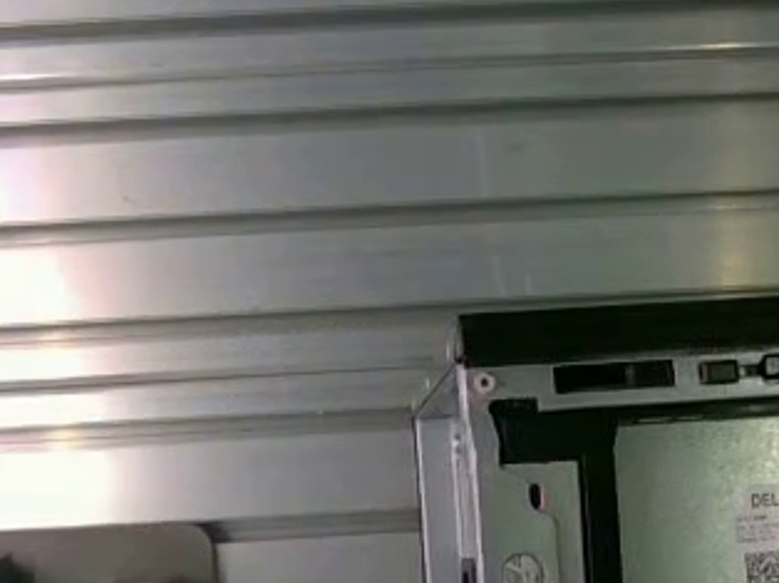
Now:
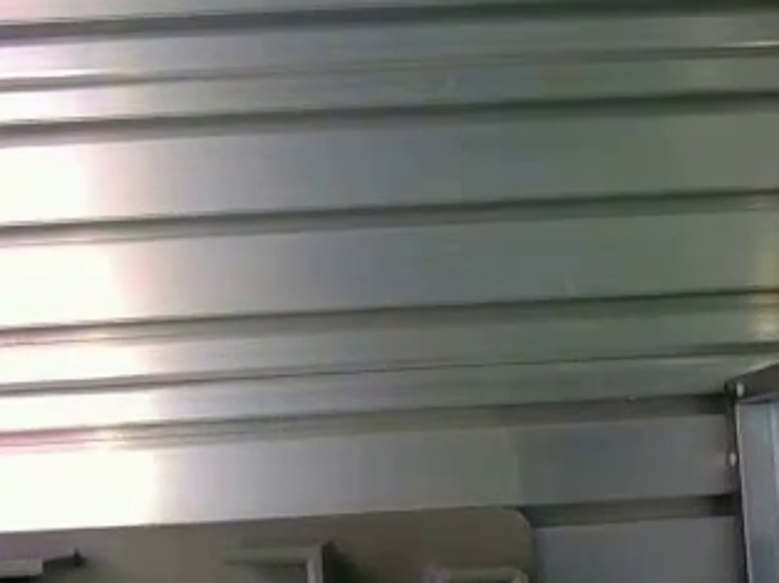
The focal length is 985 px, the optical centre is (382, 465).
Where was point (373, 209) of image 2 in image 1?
[62, 226]
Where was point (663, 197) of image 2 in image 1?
[356, 212]
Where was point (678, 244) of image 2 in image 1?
[368, 259]
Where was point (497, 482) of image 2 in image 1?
[181, 498]
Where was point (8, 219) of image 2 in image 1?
out of view
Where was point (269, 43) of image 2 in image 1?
out of view
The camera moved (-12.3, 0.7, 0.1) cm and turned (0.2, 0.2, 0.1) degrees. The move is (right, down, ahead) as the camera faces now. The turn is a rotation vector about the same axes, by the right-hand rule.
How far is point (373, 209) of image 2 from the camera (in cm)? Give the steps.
In image 1: (62, 226)
Lens distortion: small
Corrected for the turn = (62, 226) rotated by (-0.2, -0.2, -0.1) degrees = (58, 230)
Parallax in x = 58 − 373 = -315 px
Pixels from centre = 58 − 382 = -324 px
Depth = (focal length × move right − pixels from centre × move ahead) / parallax = (985 × (-12.3) − (-324) × 0.1) / (-315) = (-12115.5 − (-32.4)) / (-315) = -12083.1 / (-315) = 38.4 cm
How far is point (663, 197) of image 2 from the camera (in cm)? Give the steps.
In image 1: (356, 212)
Lens distortion: small
Corrected for the turn = (356, 212) rotated by (-0.2, -0.2, -0.1) degrees = (352, 216)
Parallax in x = 352 − 663 = -311 px
Pixels from centre = 352 − 382 = -30 px
Depth = (focal length × move right − pixels from centre × move ahead) / parallax = (985 × (-12.3) − (-30) × 0.1) / (-311) = (-12115.5 − (-3)) / (-311) = -12112.5 / (-311) = 38.9 cm
